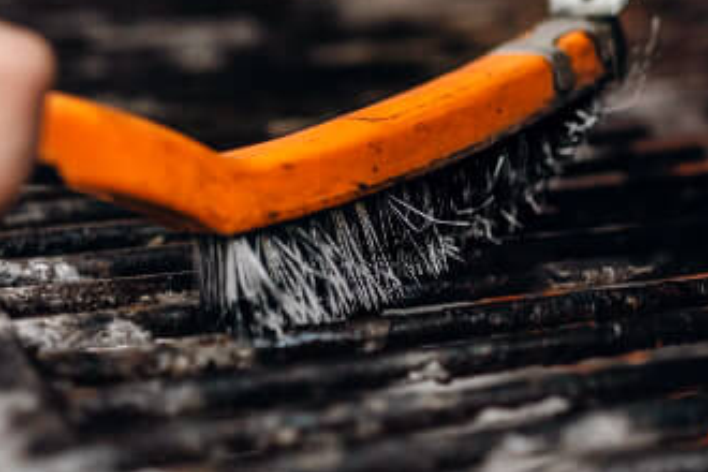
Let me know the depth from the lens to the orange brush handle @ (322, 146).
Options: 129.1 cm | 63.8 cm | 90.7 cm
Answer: 63.8 cm
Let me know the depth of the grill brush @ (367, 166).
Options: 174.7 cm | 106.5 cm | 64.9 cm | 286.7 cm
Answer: 64.9 cm
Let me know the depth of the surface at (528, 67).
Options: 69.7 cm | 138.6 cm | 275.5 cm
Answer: 69.7 cm
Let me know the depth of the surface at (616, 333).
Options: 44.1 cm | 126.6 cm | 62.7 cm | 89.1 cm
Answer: 62.7 cm
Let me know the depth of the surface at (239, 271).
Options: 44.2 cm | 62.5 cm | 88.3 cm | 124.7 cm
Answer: 62.5 cm
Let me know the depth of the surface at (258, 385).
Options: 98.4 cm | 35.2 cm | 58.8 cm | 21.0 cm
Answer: 58.8 cm
